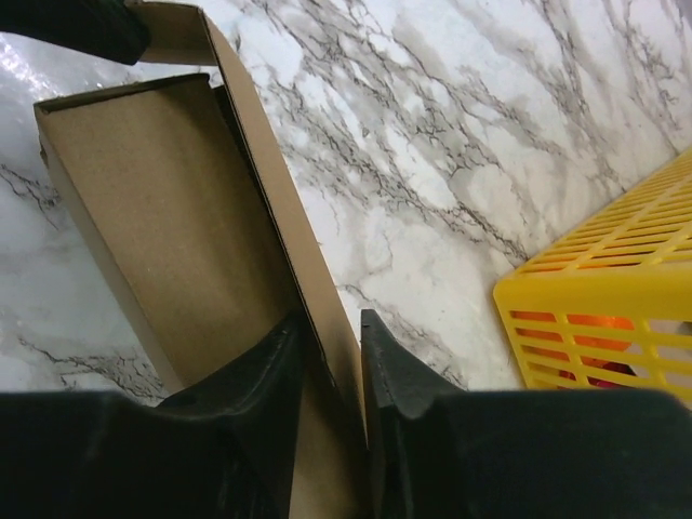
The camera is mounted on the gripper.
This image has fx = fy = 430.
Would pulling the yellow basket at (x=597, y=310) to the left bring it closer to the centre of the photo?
yes
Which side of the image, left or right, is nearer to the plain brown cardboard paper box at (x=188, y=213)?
left
